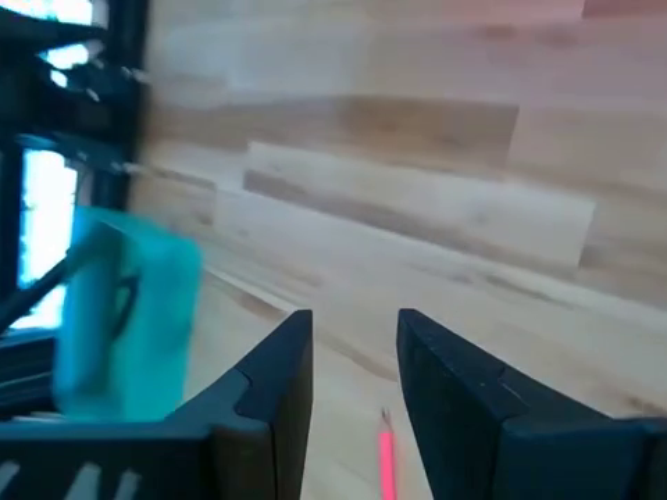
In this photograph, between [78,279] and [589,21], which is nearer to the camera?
[589,21]

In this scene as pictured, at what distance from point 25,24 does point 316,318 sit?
386 mm

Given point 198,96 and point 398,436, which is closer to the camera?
point 398,436

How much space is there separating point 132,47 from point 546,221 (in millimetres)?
524

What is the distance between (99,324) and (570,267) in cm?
54.5

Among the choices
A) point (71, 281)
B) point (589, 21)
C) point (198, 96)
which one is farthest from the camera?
point (71, 281)

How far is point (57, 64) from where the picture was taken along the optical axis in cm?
48.3

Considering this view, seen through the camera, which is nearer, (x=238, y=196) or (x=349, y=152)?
(x=349, y=152)

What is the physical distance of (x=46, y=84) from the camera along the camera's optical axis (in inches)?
18.15

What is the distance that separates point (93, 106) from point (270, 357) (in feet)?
1.764

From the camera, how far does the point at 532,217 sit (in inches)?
9.91

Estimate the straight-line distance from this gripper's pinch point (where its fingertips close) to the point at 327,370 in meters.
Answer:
0.253

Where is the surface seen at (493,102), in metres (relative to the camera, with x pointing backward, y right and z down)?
(-0.266, 0.093, -0.086)

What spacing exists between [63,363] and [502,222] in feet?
1.841

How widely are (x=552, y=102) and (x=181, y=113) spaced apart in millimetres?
389

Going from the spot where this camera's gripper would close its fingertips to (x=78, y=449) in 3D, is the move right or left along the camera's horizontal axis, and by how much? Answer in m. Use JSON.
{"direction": "left", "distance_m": 0.026}

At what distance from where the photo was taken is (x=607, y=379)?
22.8cm

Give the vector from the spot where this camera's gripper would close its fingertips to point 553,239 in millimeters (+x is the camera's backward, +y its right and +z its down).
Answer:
(-135, 111, -24)

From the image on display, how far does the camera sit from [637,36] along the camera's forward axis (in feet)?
0.723

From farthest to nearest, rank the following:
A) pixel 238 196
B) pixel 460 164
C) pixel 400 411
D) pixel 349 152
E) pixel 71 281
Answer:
1. pixel 71 281
2. pixel 238 196
3. pixel 349 152
4. pixel 400 411
5. pixel 460 164

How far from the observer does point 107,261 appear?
0.551 meters

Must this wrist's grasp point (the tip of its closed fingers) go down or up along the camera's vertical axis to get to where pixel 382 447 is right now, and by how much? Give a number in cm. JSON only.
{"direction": "down", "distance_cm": 11.9}

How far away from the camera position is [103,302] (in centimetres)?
56.3

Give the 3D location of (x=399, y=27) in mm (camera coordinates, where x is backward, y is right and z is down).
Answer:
(-309, 45, -152)

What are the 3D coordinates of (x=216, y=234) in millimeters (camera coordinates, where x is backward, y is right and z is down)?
(-452, -118, -16)

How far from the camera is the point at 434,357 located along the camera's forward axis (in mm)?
82

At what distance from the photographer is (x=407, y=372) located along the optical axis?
9.7 cm
